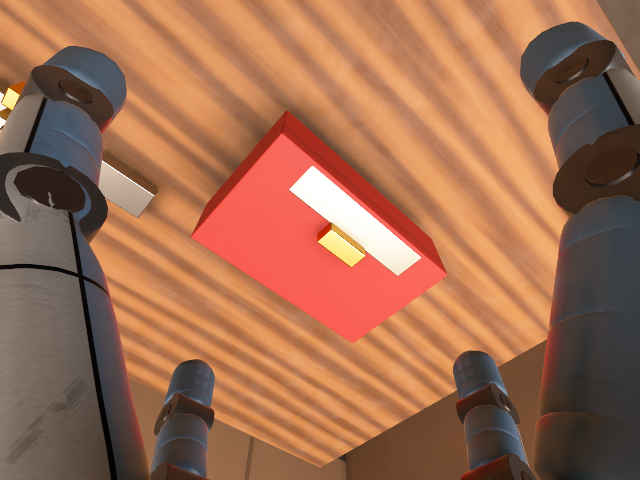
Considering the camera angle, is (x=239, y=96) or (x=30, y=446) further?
(x=239, y=96)

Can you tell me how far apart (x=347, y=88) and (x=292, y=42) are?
0.245 feet

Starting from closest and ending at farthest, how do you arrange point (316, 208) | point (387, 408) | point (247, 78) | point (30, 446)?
1. point (30, 446)
2. point (316, 208)
3. point (247, 78)
4. point (387, 408)

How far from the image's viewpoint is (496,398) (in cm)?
14.2

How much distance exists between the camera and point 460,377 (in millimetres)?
161

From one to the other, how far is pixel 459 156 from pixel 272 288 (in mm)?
275

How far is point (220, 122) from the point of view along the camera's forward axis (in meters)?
0.453

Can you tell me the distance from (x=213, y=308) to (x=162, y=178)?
8.79 inches

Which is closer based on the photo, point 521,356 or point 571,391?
point 571,391

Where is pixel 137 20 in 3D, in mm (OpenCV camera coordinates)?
(-184, -222, 396)

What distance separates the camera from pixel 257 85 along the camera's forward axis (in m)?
0.431

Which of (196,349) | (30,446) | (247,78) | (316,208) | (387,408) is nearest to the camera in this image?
(30,446)

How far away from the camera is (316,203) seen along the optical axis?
1.261 feet

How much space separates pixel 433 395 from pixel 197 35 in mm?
695

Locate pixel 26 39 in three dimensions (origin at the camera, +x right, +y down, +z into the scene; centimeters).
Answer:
(-30.3, -20.7, 40.5)

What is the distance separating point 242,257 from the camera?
0.421 metres

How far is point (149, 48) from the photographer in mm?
410

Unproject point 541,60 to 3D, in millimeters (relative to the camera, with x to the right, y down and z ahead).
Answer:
(52, -42, 92)

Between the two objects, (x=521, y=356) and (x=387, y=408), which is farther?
(x=521, y=356)

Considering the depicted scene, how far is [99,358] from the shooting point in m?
0.050

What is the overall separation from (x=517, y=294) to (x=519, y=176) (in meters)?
0.203

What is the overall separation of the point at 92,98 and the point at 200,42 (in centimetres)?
37.3

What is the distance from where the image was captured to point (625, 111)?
0.065 meters
